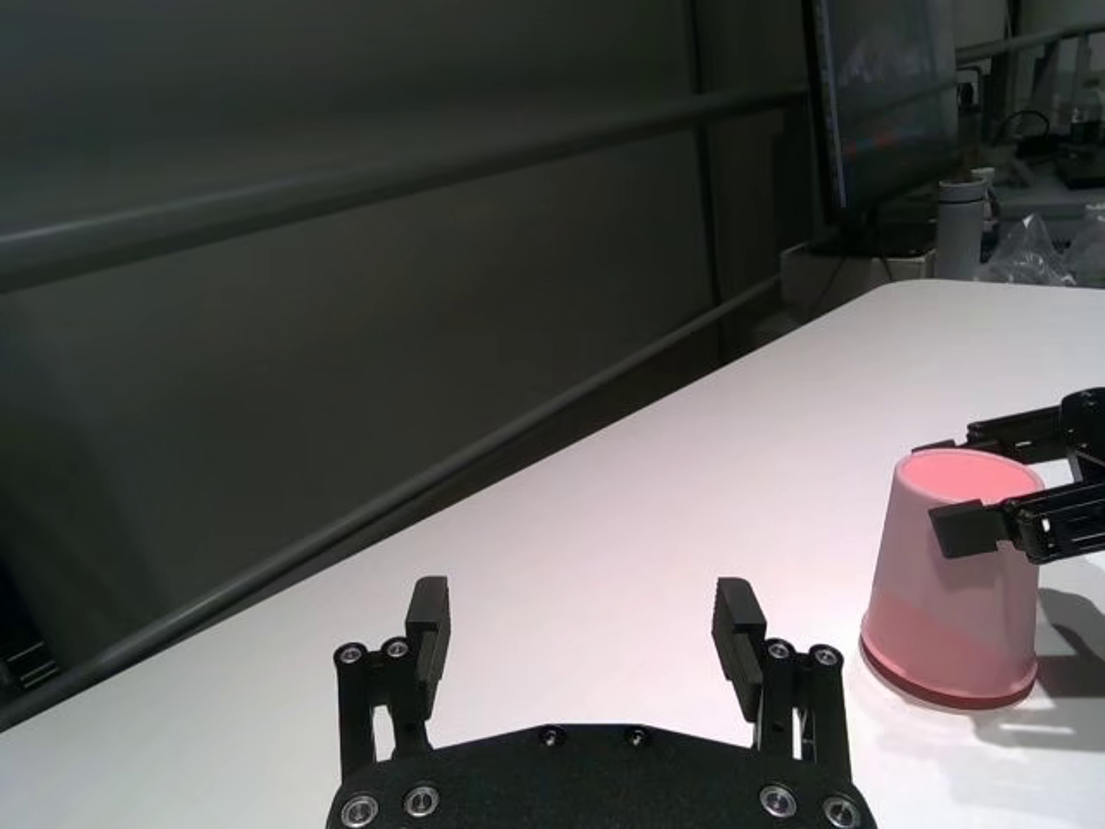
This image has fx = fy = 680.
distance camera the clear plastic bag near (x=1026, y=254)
I'd say 103cm.
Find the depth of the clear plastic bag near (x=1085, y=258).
It's about 97cm away.
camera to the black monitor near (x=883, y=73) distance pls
About 110cm from the camera.
